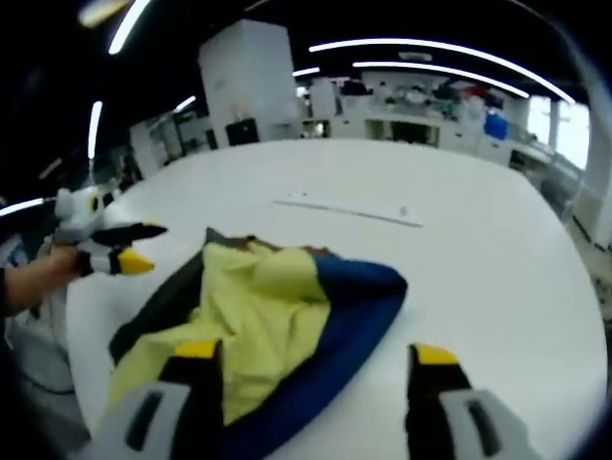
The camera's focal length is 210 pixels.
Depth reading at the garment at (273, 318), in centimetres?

18.8 cm.

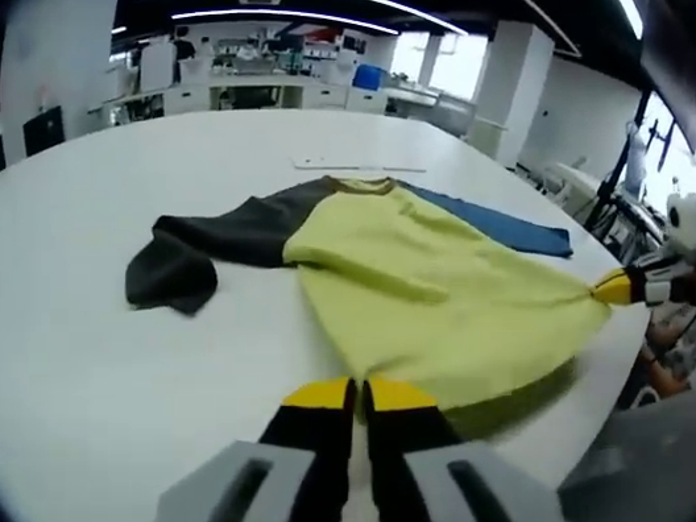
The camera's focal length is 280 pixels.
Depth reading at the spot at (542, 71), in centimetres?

289.7 cm.

